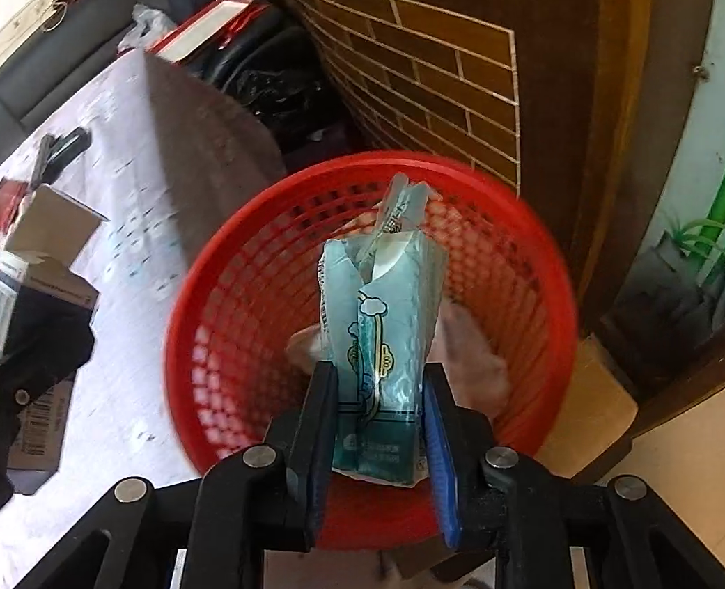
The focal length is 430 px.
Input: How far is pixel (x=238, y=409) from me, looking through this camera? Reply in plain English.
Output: Pixel (x=238, y=409) has a depth from the camera of 0.233 m.
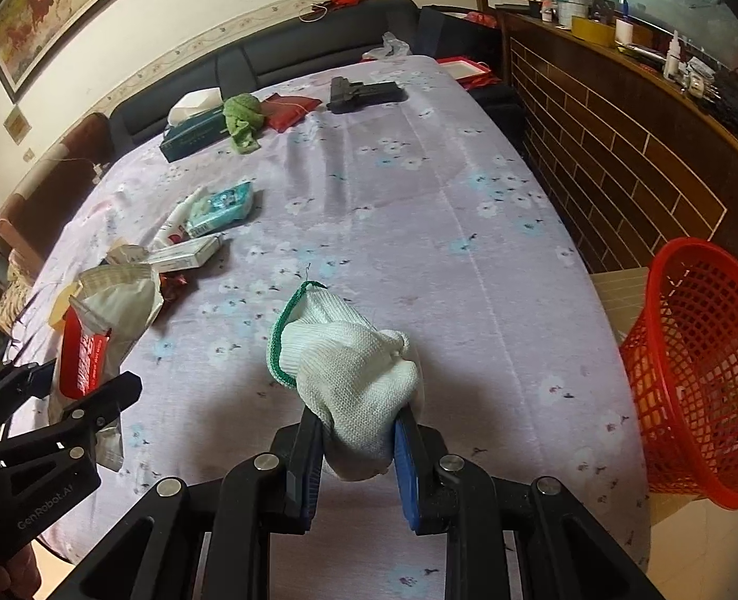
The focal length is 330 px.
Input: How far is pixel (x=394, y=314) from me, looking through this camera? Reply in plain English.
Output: Pixel (x=394, y=314) has a depth from the camera of 0.217 m.
